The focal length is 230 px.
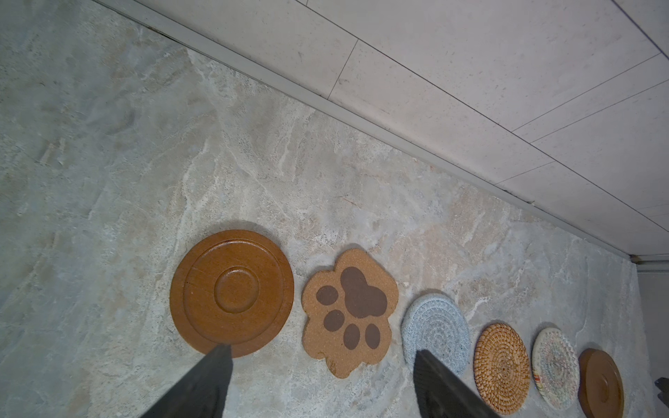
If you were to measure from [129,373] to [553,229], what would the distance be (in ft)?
2.113

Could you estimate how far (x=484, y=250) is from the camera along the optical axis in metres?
0.361

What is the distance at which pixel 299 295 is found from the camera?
9.84 inches

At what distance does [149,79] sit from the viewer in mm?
236

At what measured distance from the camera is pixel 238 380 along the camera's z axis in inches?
8.56

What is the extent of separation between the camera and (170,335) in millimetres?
206

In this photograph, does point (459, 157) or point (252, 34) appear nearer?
point (252, 34)

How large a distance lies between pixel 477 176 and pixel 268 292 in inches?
15.59

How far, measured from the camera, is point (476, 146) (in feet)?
1.173

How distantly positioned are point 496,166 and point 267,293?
40.2cm

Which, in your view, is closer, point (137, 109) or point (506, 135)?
point (137, 109)

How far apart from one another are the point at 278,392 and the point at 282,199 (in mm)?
181

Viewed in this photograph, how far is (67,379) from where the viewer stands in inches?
7.03

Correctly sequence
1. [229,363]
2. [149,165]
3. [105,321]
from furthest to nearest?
[149,165] > [105,321] > [229,363]

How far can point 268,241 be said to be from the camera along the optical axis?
0.238 meters

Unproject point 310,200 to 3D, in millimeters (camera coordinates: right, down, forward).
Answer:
(-19, -19, 274)

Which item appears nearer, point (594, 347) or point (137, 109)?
point (137, 109)

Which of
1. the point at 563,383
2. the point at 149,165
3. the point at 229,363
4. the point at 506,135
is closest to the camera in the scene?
the point at 229,363

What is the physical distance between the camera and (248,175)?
25.4 centimetres

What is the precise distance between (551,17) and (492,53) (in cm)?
4.3

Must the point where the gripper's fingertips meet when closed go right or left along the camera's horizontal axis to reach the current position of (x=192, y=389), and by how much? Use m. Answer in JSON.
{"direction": "left", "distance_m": 0.038}

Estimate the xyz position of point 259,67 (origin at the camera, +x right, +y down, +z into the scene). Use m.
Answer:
(-0.082, -0.173, 0.285)

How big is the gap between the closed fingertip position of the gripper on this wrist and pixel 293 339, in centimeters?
16.3

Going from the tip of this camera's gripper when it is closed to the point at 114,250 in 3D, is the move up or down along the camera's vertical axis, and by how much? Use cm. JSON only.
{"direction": "up", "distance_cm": 2.4}

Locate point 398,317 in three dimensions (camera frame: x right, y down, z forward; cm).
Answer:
(8.8, 11.3, 28.7)

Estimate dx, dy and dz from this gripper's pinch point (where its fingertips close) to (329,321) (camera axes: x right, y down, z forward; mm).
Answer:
(4, 53, 157)

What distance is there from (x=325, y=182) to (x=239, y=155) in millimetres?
102
